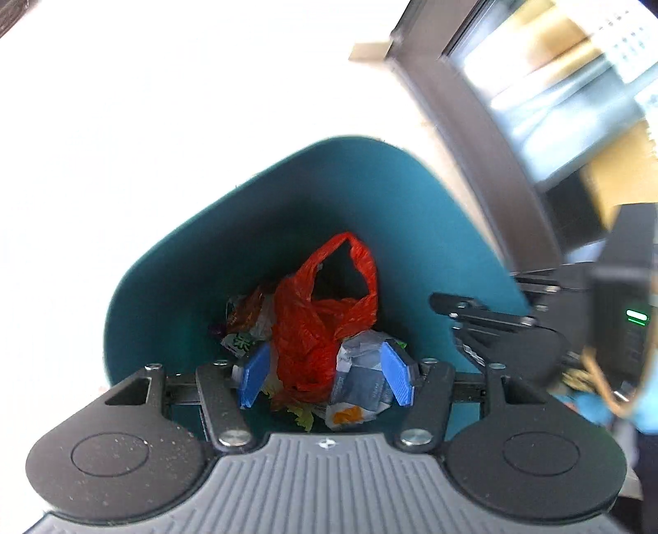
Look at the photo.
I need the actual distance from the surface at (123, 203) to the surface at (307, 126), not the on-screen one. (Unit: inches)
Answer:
13.6 inches
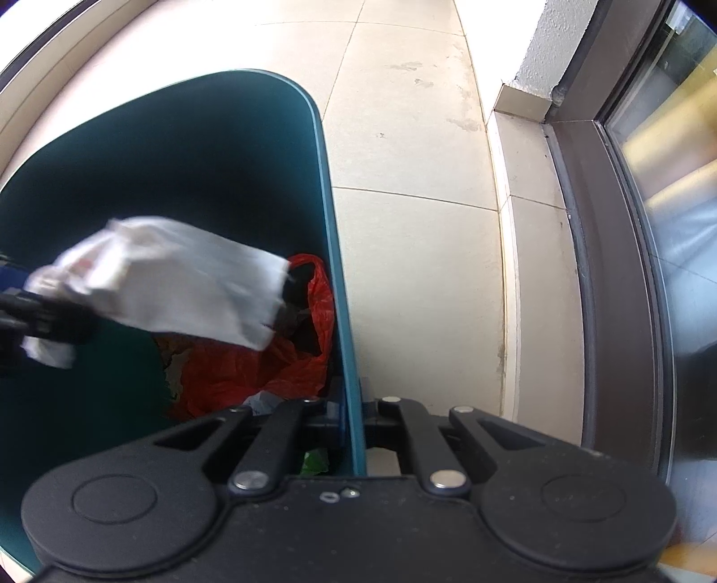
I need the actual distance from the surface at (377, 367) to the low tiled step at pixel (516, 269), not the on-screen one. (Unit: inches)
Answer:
8.0 inches
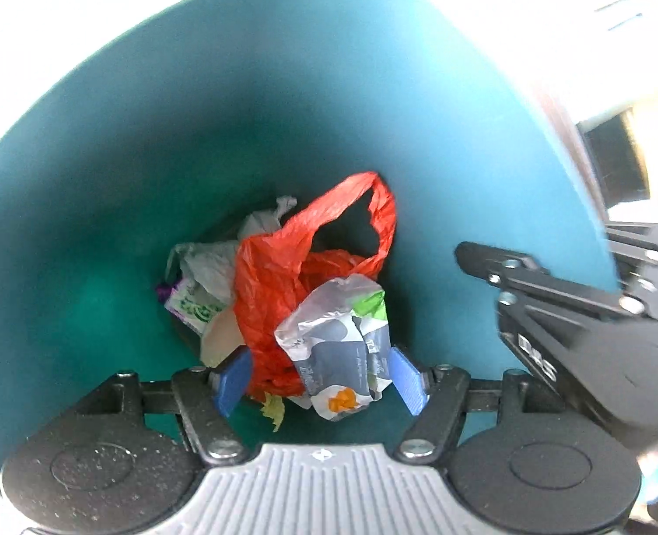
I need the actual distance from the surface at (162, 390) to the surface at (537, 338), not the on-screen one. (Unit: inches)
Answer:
4.9 inches
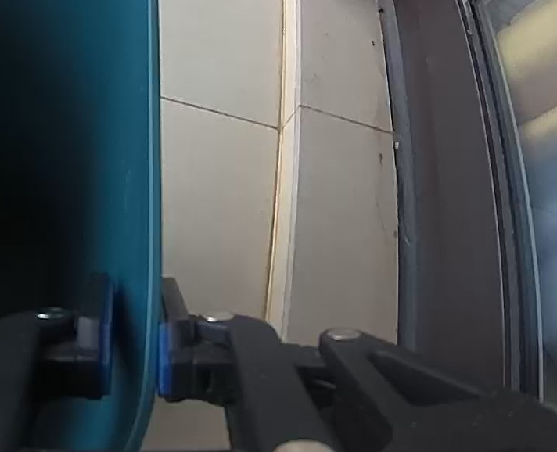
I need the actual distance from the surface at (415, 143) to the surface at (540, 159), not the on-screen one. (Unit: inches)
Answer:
5.4 inches
